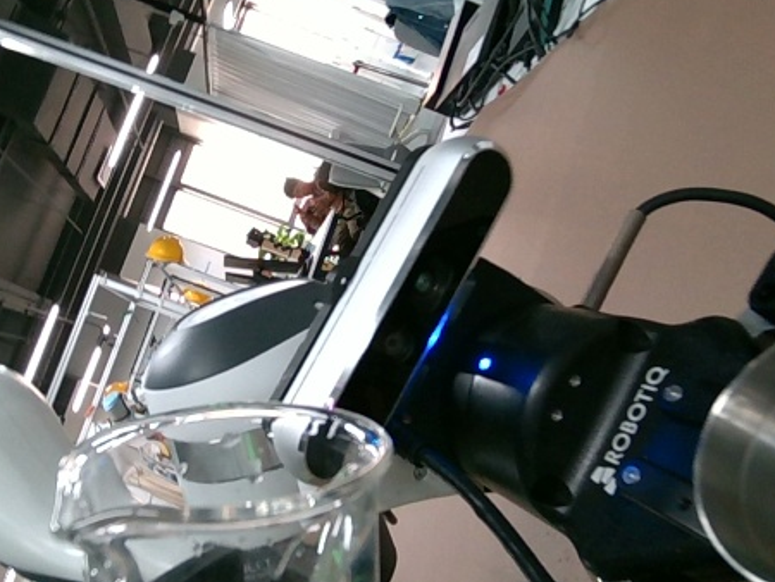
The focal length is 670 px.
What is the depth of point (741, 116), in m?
0.44
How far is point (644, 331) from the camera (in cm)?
21.0
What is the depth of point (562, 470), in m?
0.21
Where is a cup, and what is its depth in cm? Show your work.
Position in the image: (224, 524)
Edge pixels: (86, 561), (378, 561)
Span in pixels = 378 - 86 = 292 px
Real span ≈ 4.6 cm
Depth = focal length · real span / span in pixels = 670 · 4.6 / 292 = 10.6 cm
